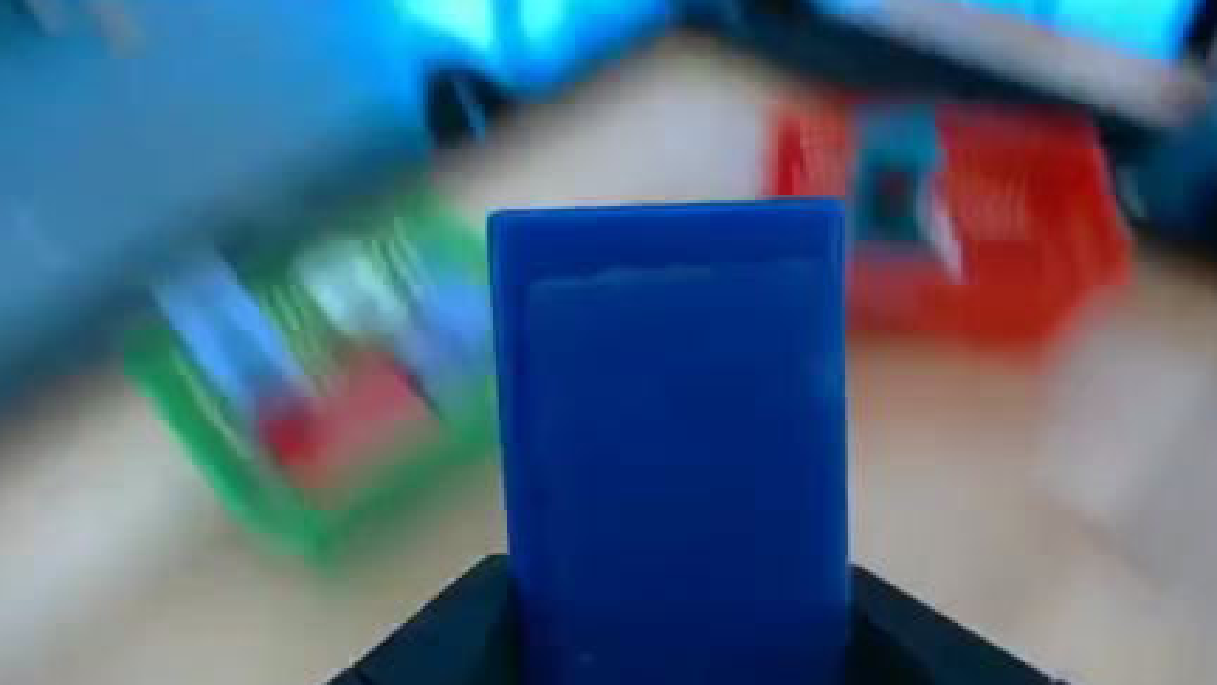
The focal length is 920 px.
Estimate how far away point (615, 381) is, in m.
0.091
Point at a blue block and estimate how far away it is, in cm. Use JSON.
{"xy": [666, 303], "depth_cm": 9.0}
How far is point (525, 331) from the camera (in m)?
0.091
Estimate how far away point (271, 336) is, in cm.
33.2
